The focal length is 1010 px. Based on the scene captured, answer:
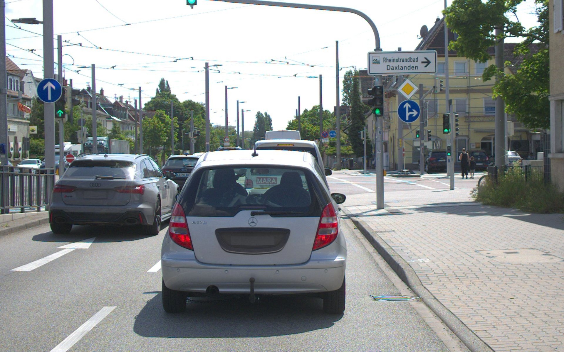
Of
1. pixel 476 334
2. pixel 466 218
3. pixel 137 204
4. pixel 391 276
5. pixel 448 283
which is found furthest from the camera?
pixel 466 218

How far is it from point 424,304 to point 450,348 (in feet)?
7.80

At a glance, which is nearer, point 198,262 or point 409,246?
point 198,262

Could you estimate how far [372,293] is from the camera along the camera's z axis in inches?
448

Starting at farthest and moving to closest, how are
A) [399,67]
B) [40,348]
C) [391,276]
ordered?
1. [399,67]
2. [391,276]
3. [40,348]

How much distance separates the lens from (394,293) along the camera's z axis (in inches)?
445

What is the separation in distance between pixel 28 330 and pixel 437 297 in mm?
4488

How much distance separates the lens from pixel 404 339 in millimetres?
8470

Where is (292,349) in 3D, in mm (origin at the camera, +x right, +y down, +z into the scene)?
(97, 1406, 8033)

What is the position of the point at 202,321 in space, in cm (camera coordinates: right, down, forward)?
(-71, 137, 925)

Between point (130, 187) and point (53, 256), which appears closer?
point (53, 256)

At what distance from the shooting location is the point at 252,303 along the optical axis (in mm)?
9116

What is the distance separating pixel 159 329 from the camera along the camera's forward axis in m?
8.71

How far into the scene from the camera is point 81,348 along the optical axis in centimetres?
800

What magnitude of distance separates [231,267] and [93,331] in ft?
4.29

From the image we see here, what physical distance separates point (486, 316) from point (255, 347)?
2.58 metres

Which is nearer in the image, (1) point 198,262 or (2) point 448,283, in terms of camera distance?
(1) point 198,262

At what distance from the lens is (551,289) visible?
11.0 meters

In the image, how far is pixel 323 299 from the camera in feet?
30.0

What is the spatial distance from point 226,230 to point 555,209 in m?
14.1

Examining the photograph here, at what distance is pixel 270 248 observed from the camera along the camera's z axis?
899 centimetres

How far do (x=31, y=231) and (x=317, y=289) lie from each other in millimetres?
10752

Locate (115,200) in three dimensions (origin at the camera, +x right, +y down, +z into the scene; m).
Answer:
(-2.82, 0.47, 17.23)
